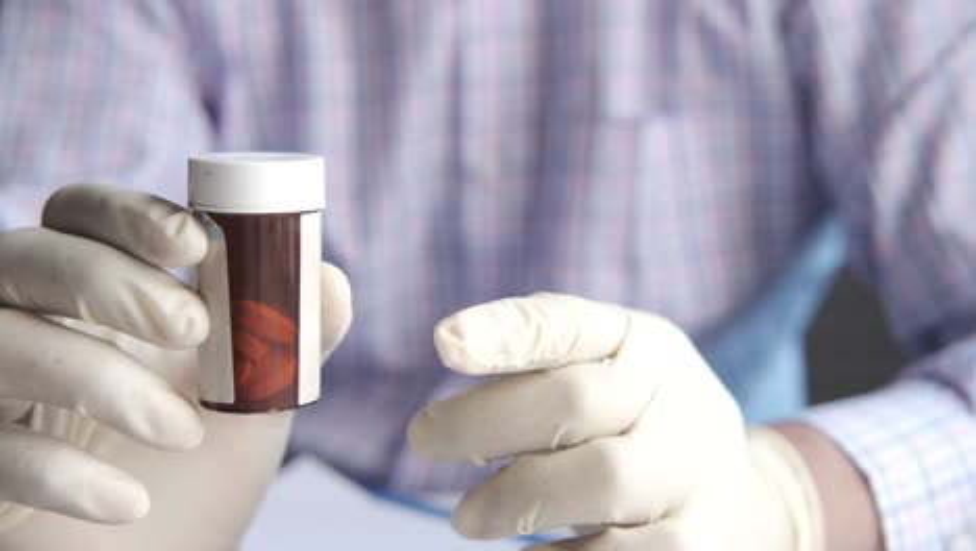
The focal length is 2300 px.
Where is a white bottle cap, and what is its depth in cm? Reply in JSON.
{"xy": [257, 182], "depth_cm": 60.6}
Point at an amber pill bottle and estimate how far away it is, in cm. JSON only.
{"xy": [259, 278], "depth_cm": 62.0}
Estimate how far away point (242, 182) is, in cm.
60.7
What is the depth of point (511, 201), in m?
0.891
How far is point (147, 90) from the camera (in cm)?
89.8
